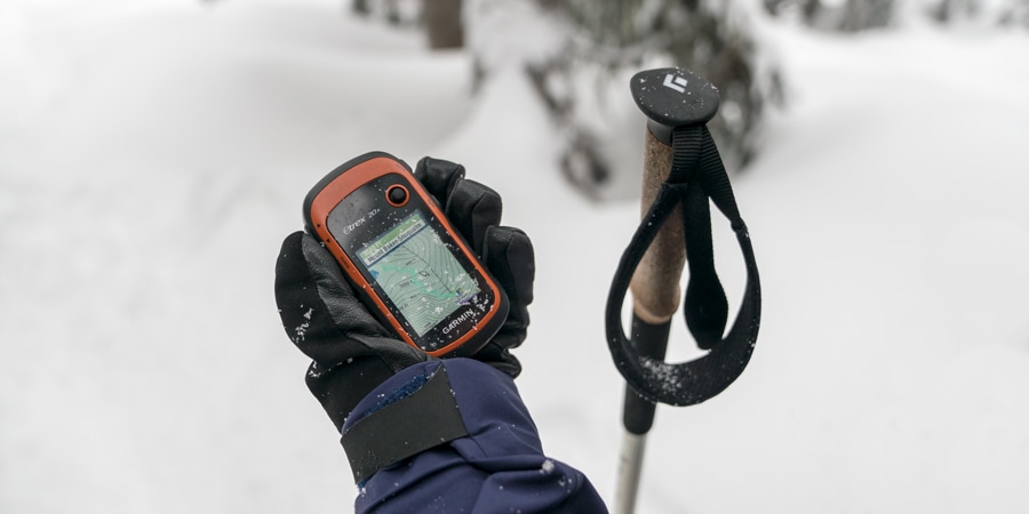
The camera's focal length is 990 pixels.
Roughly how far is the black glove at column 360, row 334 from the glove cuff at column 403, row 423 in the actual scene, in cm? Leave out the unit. 6.6
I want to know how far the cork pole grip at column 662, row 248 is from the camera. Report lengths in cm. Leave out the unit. 49.9
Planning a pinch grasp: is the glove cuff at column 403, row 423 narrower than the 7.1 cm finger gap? Yes
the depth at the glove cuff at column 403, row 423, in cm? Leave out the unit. 46.6
